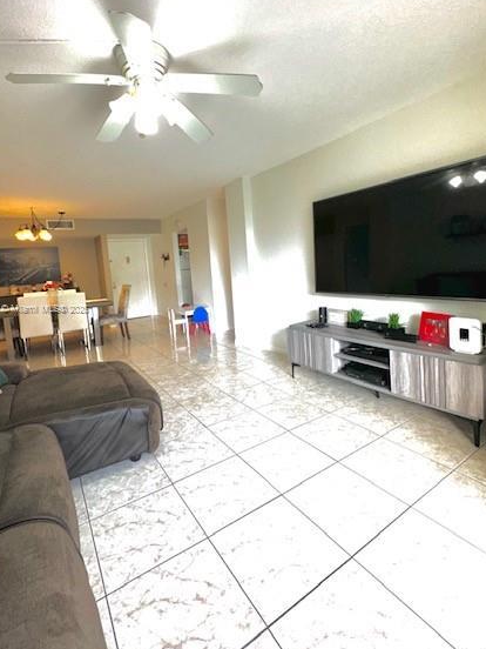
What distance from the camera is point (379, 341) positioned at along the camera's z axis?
8.37 ft

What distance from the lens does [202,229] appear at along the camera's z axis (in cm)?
560

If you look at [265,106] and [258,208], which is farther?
[258,208]

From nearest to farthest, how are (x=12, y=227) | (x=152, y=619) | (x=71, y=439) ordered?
(x=152, y=619) < (x=71, y=439) < (x=12, y=227)

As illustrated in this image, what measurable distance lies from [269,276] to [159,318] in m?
4.31

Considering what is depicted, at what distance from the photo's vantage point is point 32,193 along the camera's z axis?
4.11m

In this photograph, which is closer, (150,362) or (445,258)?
(445,258)

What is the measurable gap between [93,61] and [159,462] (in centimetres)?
234

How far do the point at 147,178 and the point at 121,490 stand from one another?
354 cm

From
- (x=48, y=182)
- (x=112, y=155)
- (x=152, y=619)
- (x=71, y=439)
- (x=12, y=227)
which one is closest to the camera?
(x=152, y=619)

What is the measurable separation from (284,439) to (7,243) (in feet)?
23.7

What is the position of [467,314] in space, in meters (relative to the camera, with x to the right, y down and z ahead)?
(1.62, -0.08, 2.38)

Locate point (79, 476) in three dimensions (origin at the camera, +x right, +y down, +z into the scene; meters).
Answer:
(-0.97, 0.90, 1.93)

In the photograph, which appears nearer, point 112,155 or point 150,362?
point 112,155

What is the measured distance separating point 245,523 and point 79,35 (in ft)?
8.02

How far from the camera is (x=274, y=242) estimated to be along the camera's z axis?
404 centimetres

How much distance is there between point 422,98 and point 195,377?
3179 mm

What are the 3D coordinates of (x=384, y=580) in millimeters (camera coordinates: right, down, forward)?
(532, 960, 1282)

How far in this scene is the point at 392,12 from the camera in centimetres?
148

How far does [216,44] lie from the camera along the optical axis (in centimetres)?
160

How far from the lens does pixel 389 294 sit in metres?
2.74

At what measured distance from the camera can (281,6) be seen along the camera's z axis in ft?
4.57

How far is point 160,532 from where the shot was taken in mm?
1552
